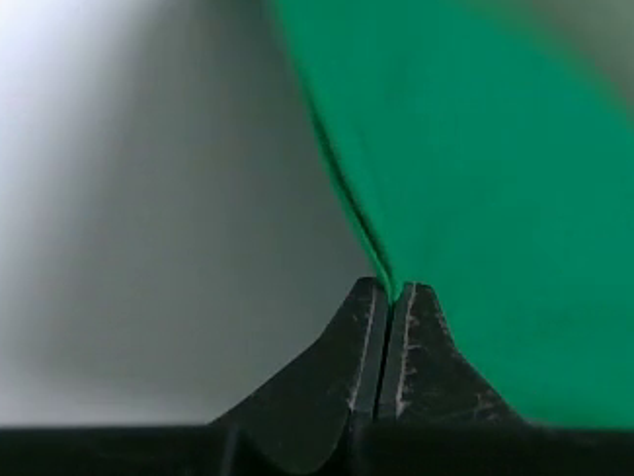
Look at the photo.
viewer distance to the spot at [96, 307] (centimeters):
39
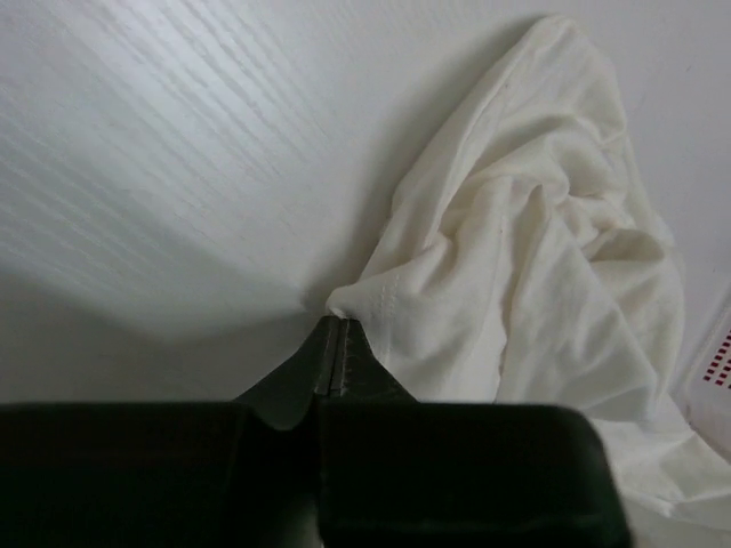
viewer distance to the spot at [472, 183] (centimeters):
16
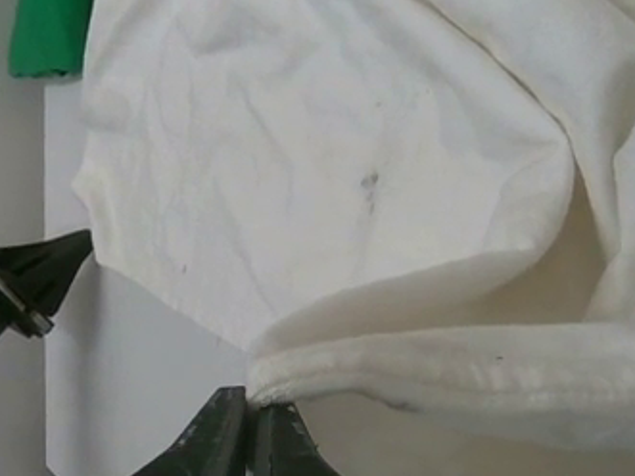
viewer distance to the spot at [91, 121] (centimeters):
69
